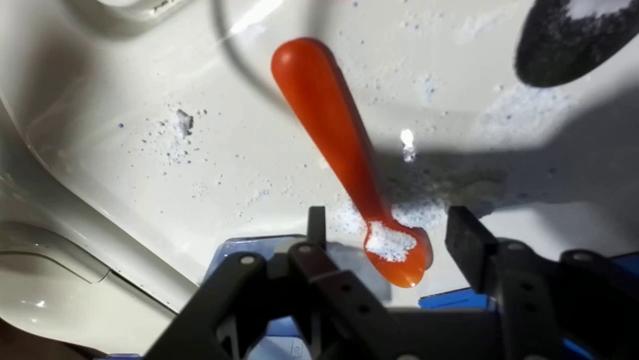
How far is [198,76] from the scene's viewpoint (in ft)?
0.51

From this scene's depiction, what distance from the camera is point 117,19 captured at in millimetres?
150

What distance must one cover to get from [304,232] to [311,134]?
78mm

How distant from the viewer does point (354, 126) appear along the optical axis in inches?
6.33

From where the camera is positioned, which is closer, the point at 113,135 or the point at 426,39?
the point at 426,39

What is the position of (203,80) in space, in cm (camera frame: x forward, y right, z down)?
(15.7, -5.1, -4.4)

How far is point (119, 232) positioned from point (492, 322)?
0.23 m

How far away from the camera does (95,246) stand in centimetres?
24.9

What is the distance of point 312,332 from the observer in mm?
107

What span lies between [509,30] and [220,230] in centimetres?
18.3

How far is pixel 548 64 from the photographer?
13.4 cm

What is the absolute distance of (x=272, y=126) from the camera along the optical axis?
0.555 feet

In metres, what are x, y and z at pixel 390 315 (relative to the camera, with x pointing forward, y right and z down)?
(0.088, 0.016, 0.032)

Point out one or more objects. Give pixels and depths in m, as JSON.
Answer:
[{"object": "powder", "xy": [389, 244], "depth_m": 0.215}]

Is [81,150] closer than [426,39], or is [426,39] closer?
[426,39]

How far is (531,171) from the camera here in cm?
17.3

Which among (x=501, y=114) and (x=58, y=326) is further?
(x=58, y=326)

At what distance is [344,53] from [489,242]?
0.290ft
